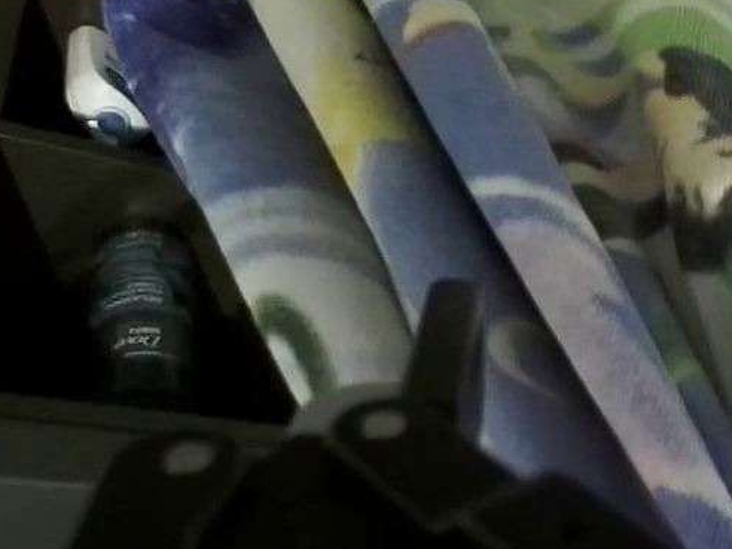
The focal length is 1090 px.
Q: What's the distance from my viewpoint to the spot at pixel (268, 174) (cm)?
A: 33.4 cm from the camera.
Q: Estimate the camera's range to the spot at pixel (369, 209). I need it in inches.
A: The depth is 12.0 in.
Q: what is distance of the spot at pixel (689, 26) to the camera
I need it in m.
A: Depth: 0.295 m.
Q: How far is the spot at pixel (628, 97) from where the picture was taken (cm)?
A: Estimated at 29.1 cm.
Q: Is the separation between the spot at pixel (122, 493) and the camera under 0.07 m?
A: nope
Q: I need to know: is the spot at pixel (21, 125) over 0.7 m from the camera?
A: yep
